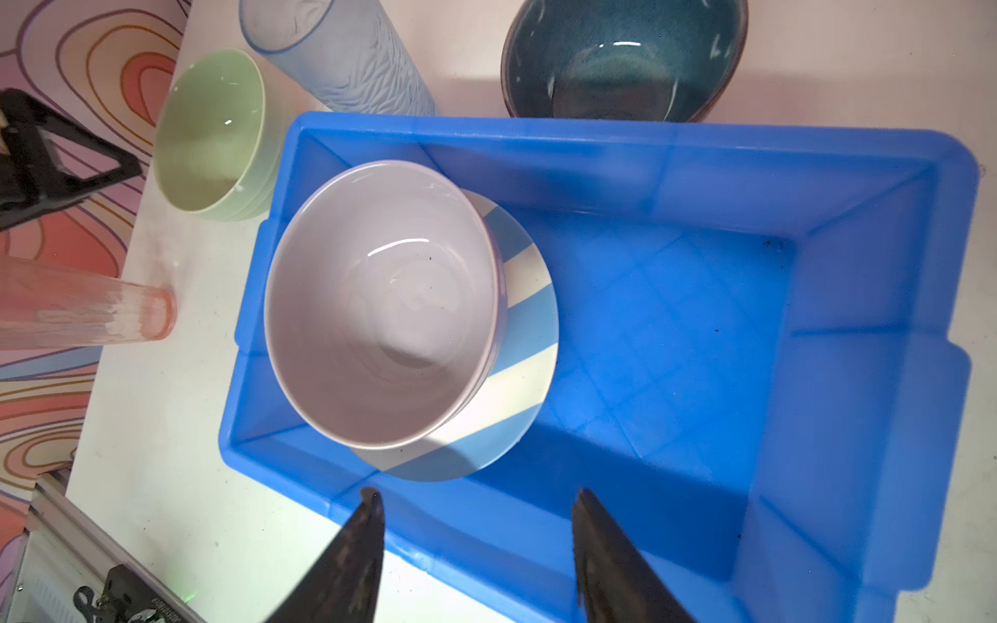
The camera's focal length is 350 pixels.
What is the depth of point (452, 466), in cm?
24.4
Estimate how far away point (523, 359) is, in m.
0.237
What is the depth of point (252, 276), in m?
0.257
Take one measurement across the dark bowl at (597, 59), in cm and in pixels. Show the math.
Actual size ≈ 13.8 cm
Edges: (502, 60), (738, 60)
Size in the image = 738 − 502 = 236 px
